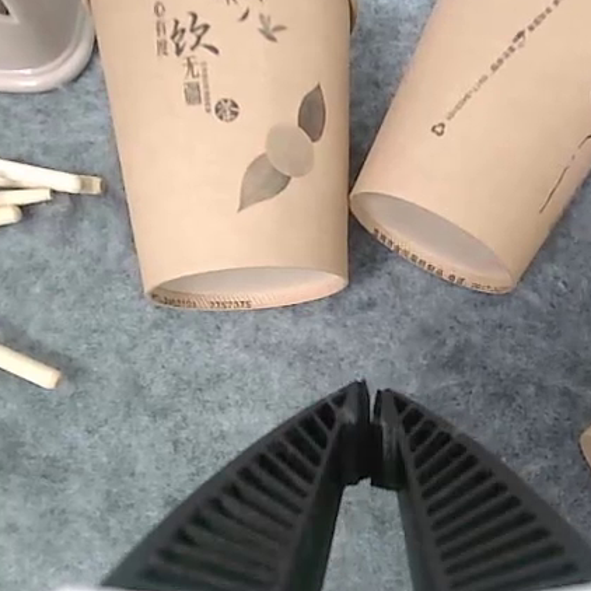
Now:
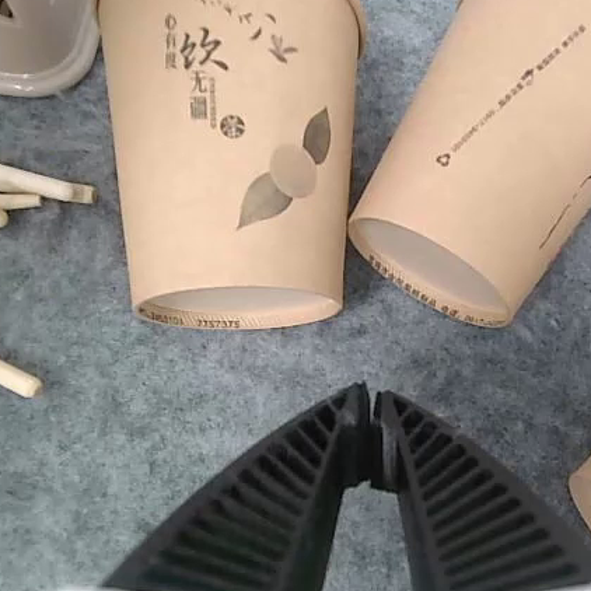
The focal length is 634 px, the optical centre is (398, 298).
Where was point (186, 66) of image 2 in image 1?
[178, 52]
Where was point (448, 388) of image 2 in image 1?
[459, 355]
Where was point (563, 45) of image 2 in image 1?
[554, 3]
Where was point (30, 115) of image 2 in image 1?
[34, 110]
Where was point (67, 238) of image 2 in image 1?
[80, 230]
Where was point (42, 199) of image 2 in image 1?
[53, 192]
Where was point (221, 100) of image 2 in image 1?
[214, 83]
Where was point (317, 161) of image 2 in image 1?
[313, 139]
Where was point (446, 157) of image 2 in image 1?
[440, 126]
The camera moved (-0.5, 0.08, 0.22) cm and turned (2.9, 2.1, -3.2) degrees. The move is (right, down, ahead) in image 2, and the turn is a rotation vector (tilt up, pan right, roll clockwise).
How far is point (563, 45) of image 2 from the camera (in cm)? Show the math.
In image 1: (554, 3)
Lens distortion: small
Without the rotation = (554, 3) rotated by (-2.9, -2.1, 3.2) degrees = (541, 52)
Disparity in x = 541 - 563 = -22 px
Pixels from centre = 541 - 398 = 143 px
Depth = (focal length × move right - pixels from centre × move ahead) / disparity = (634 × (-0.5) - 143 × 0.22) / (-22) = (-317 - 31.46) / (-22) = -348.46 / (-22) = 15.8 cm
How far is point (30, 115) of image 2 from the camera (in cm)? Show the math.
In image 1: (34, 110)
Lens distortion: small
Without the rotation = (34, 110) rotated by (-2.9, -2.1, 3.2) degrees = (18, 120)
Disparity in x = 18 - 30 = -12 px
Pixels from centre = 18 - 398 = -380 px
Depth = (focal length × move right - pixels from centre × move ahead) / disparity = (634 × (-0.5) - (-380) × 0.22) / (-12) = (-317 - (-83.6)) / (-12) = -233.4 / (-12) = 19.4 cm
